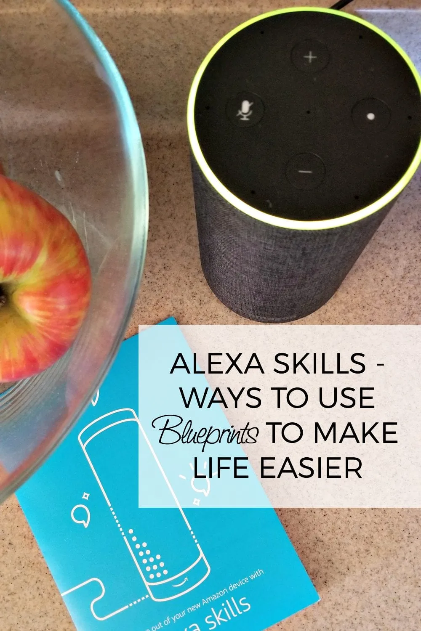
The distance separating the spot at pixel (14, 320) and the black fabric speaker cover at (273, 258) is roughly 150 mm.
The black fabric speaker cover has a depth from the camera of 493 mm.
The spot at pixel (14, 320) has a depth from the camera of 493 mm.
Of the spot at pixel (241, 535) and the spot at pixel (390, 58), the more distant from the viewpoint is the spot at pixel (241, 535).
The z-distance from the camera to the spot at pixel (369, 200) is 462 mm.
